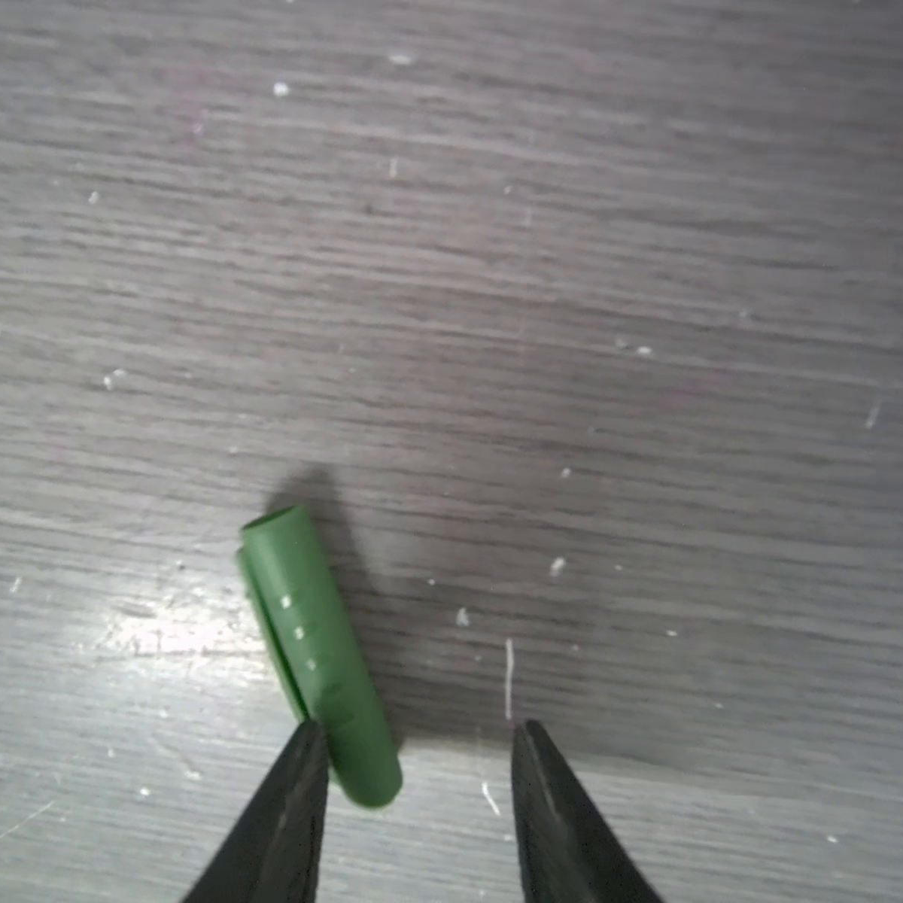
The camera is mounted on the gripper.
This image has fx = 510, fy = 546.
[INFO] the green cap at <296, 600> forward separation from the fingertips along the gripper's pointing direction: 1.0 cm
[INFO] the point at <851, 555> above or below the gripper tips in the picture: above
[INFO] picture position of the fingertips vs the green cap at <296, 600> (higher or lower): lower
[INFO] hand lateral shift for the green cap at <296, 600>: 2.5 cm left
